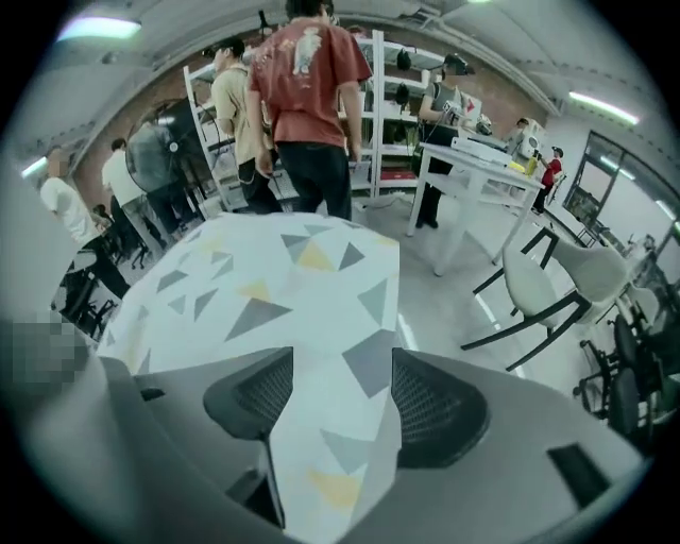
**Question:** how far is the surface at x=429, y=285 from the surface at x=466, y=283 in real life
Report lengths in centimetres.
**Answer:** 32.7 centimetres

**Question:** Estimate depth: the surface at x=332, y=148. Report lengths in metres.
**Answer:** 0.574 metres

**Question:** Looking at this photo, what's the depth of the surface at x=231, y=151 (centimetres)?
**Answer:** 131.0 centimetres

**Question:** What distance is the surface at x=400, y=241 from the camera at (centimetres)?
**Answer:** 137.9 centimetres

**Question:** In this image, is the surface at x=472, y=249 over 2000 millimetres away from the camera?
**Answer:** no

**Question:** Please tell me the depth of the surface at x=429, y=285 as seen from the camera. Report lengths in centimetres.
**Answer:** 105.1 centimetres

